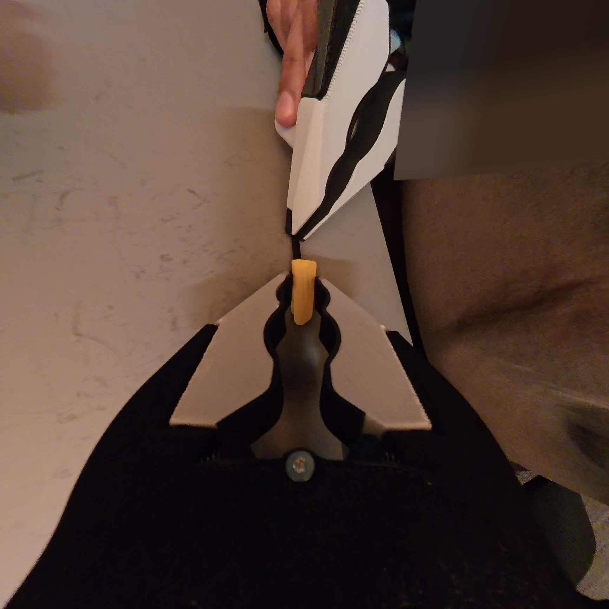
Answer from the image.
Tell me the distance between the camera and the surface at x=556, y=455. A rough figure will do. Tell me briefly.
5 inches from the camera.
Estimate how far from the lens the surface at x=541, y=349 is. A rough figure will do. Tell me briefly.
Somewhere near 5 inches.
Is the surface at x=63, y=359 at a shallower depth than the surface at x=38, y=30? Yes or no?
Yes
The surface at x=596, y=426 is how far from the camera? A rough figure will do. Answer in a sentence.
The depth is 4 inches.
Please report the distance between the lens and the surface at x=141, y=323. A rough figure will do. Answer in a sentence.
The camera is 5 inches from the surface at x=141, y=323.
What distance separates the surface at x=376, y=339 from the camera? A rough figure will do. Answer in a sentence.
It's 4 inches away.
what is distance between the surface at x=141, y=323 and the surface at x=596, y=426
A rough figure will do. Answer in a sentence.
I get 8 inches.
